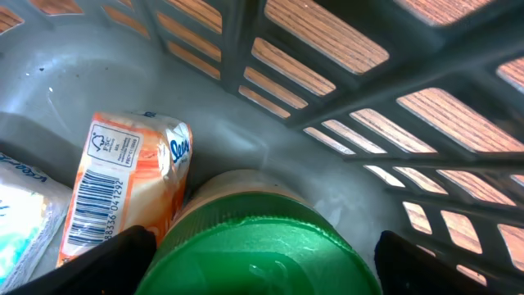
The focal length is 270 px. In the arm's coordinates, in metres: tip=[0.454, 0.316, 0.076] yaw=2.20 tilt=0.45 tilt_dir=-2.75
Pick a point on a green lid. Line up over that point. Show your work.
Green lid: at (245, 266)
Spot straight below the gripper: (260, 242)
Gap right in the image ≈ -0.007 m
Gap up in the image ≈ 0.008 m, ignoring height (the point only appears below the landing spot because of the viewpoint)
Image right, in the arm's axes = (cos(yaw), sin(yaw)) = (cos(2.20), sin(2.20)) = (-0.589, 0.808)
Image up, in the arm's axes = (-sin(yaw), cos(yaw)) = (-0.808, -0.589)
Move = gap right * image right + gap up * image up = -0.007 * (-0.589, 0.808) + 0.008 * (-0.808, -0.589) = (-0.002, -0.010) m
Goal = tip + move = (0.454, 0.316) + (-0.002, -0.010) = (0.452, 0.306) m
Distance to move = sqrt((-0.002)^2 + (-0.010)^2) = 0.010 m
Lined up already (within 0.02 m)? 0.010 < 0.02, so yes
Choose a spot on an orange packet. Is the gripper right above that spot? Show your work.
Orange packet: at (123, 188)
Spot straight below the gripper: (260, 242)
Gap right in the image ≈ -0.046 m
Gap up in the image ≈ 0.020 m
Image right, in the arm's axes = (cos(yaw), sin(yaw)) = (cos(2.20), sin(2.20)) = (-0.589, 0.808)
Image up, in the arm's axes = (-sin(yaw), cos(yaw)) = (-0.808, -0.589)
Move = gap right * image right + gap up * image up = -0.046 * (-0.589, 0.808) + 0.020 * (-0.808, -0.589) = (0.011, -0.049) m
Goal = tip + move = (0.454, 0.316) + (0.011, -0.049) = (0.465, 0.267) m
Distance to move = sqrt(0.011^2 + (-0.049)^2) = 0.050 m
Lined up (within 0.02 m)? 0.050 >= 0.02, so no
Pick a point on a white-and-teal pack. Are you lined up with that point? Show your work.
White-and-teal pack: at (20, 221)
Spot straight below the gripper: (260, 242)
Gap right in the image ≈ -0.097 m
Gap up in the image ≈ 0.003 m
Image right, in the arm's axes = (cos(yaw), sin(yaw)) = (cos(2.20), sin(2.20)) = (-0.589, 0.808)
Image up, in the arm's axes = (-sin(yaw), cos(yaw)) = (-0.808, -0.589)
Move = gap right * image right + gap up * image up = -0.097 * (-0.589, 0.808) + 0.003 * (-0.808, -0.589) = (0.055, -0.080) m
Goal = tip + move = (0.454, 0.316) + (0.055, -0.080) = (0.509, 0.236) m
Distance to move = sqrt(0.055^2 + (-0.080)^2) = 0.097 m
Lined up (within 0.02 m)? 0.097 >= 0.02, so no
